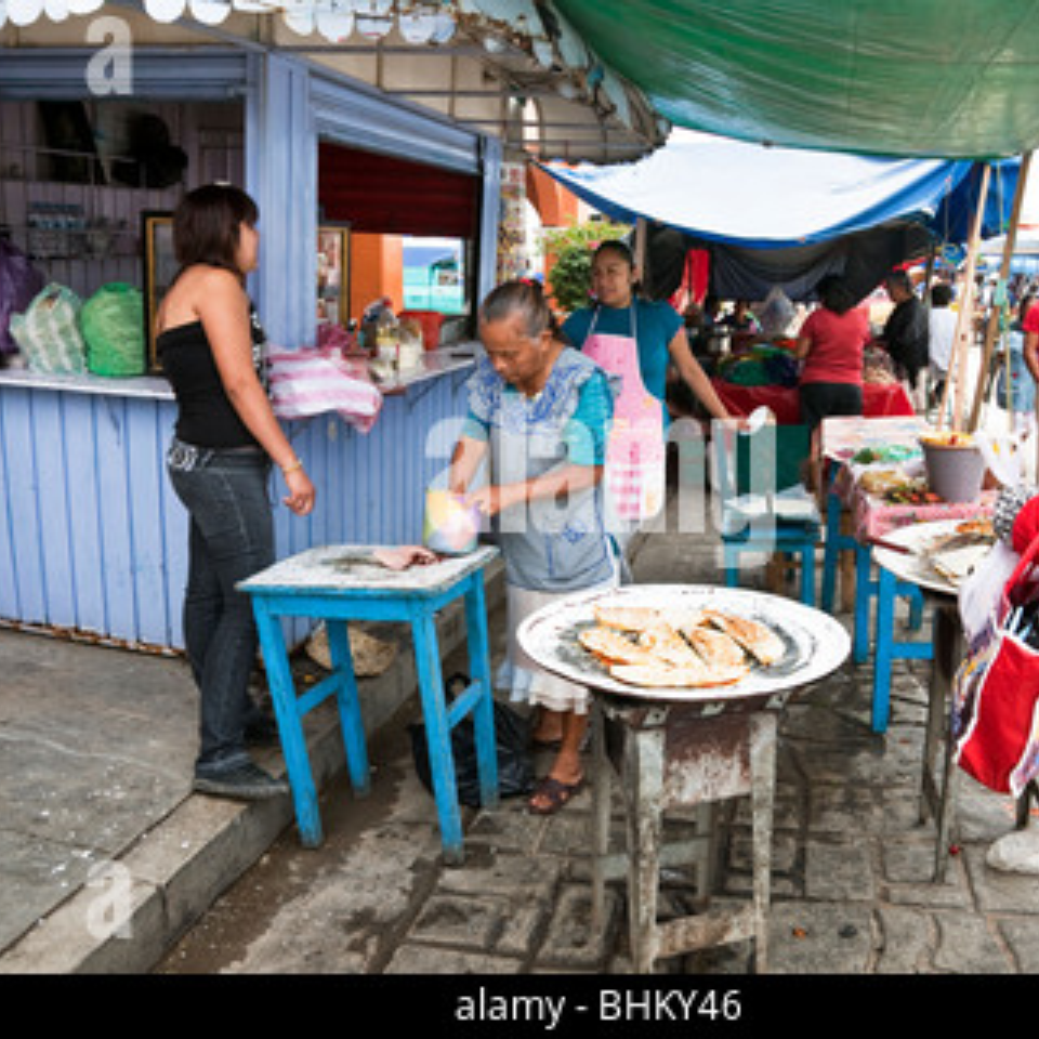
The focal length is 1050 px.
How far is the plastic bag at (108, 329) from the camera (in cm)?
422.3
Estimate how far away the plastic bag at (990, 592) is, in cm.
231.1
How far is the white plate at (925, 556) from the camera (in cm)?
347.4
